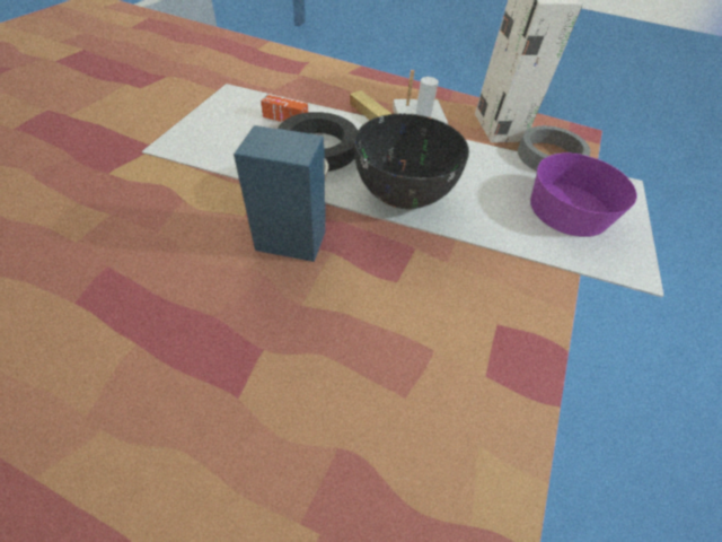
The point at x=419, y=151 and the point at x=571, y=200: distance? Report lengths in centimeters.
21
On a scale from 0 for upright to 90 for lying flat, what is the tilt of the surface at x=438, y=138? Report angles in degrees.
9
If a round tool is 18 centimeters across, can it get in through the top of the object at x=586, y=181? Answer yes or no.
No
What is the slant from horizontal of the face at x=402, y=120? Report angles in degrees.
86
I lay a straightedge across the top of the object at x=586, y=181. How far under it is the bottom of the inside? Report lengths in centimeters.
4
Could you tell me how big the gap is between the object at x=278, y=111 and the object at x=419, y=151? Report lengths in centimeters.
14
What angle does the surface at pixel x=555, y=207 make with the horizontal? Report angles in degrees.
80
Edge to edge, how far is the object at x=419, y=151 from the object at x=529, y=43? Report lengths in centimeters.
13
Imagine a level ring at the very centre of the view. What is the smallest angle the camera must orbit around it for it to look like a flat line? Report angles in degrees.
50
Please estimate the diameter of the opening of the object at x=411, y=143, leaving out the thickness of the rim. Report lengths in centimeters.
13
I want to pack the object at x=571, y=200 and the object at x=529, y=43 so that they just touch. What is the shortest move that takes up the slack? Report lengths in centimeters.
10
